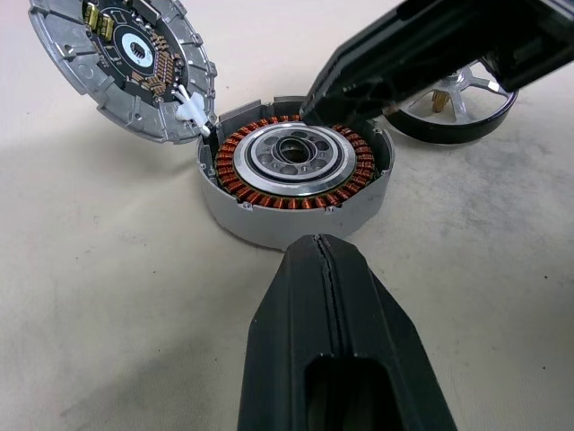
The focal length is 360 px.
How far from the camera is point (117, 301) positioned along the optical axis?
144 millimetres

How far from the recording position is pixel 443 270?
0.499ft

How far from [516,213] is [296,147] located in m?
0.115

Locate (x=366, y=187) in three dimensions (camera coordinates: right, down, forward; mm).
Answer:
(33, -12, 146)

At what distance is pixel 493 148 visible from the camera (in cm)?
21.2

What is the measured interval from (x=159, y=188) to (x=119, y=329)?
82mm

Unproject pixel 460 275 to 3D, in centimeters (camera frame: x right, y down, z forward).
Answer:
(7.5, 2.5, 15.0)

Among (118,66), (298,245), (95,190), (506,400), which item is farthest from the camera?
(95,190)

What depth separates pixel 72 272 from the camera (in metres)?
0.154

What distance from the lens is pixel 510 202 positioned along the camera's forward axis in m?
0.180

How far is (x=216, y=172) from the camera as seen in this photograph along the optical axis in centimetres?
16.9

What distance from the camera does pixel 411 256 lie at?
0.158 meters

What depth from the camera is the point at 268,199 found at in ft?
0.499

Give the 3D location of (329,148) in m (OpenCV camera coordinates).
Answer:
(0.022, -0.034, 0.175)

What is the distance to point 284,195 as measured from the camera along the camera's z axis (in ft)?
0.504

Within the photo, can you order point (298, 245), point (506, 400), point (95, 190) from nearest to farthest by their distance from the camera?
point (298, 245), point (506, 400), point (95, 190)

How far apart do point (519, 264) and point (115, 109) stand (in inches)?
7.09

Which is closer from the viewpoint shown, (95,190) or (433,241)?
(433,241)

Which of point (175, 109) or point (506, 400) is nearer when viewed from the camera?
point (506, 400)

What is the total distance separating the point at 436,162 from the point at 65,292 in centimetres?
19.9

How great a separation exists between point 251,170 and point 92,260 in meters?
0.082

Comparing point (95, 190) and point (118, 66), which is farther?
point (95, 190)

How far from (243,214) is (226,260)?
2.5 centimetres
